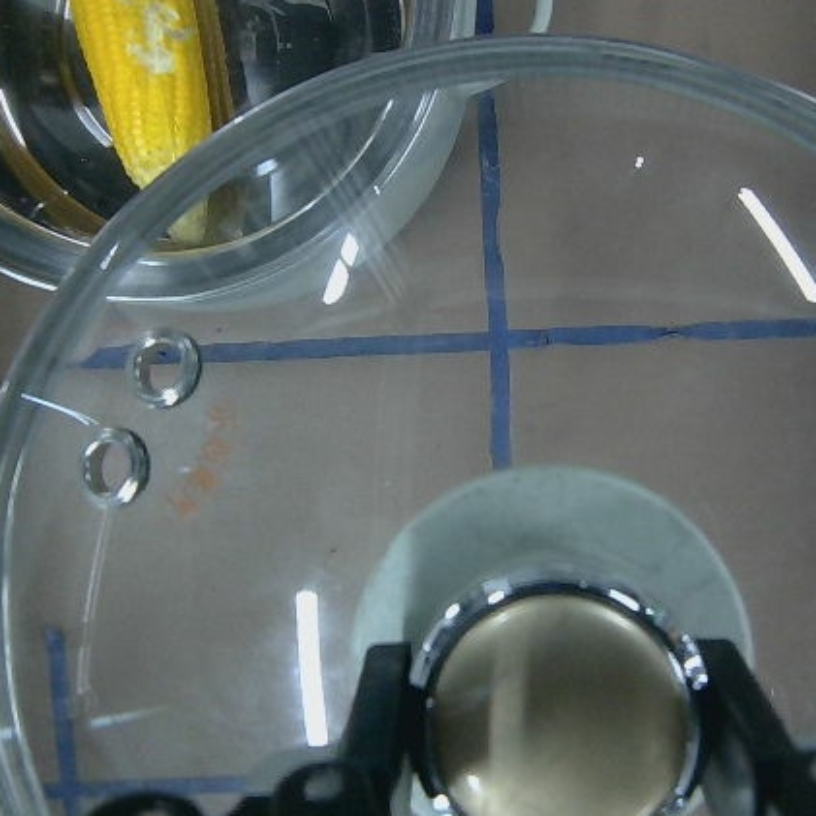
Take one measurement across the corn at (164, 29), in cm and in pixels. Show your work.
True size ≈ 5.9 cm
Opposite edges: (82, 47), (215, 18)
Size in pixels = √((215 − 82)² + (47 − 18)²) = 136 px
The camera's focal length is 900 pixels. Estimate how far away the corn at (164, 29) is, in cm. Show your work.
Depth = focal length × true size / size in pixels = 900 × 5.9 / 136 = 39.0 cm
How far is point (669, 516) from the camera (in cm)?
16.2
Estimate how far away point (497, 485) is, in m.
0.164
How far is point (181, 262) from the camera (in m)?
0.327
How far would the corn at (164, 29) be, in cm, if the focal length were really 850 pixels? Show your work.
Depth = focal length × true size / size in pixels = 850 × 5.9 / 136 = 36.9 cm
